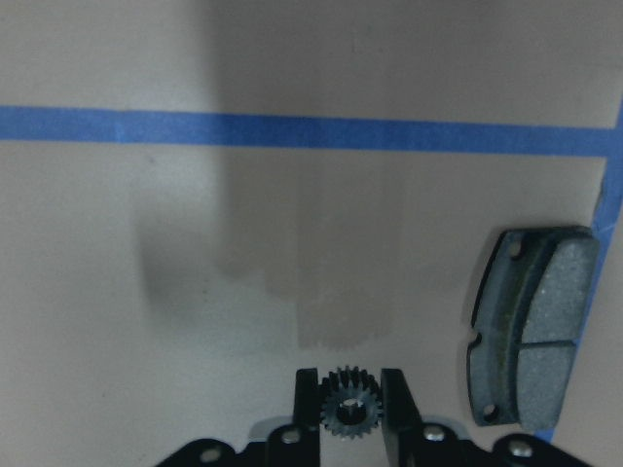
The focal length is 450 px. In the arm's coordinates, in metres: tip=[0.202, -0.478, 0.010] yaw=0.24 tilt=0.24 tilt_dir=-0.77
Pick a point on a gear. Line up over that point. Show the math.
Gear: pixel (351, 413)
Where the gripper would land: (349, 397)
Error right in the image ≈ 0.000 m
Error up in the image ≈ -0.001 m
Image right, in the arm's axes = (cos(yaw), sin(yaw)) = (cos(0.24), sin(0.24)) = (0.971, 0.238)
Image up, in the arm's axes = (-sin(yaw), cos(yaw)) = (-0.238, 0.971)
Move = error right × image right + error up × image up = 0.000 × (0.971, 0.238) + (-0.001) × (-0.238, 0.971) = (0.000, -0.001) m
New position = tip + move = (0.202, -0.478) + (0.000, -0.001) = (0.202, -0.479) m
Length of the move = √(0.000² + (-0.001)²) = 0.001 m
Lined up to begin with (within 0.02 m)? 0.001 < 0.02, so yes
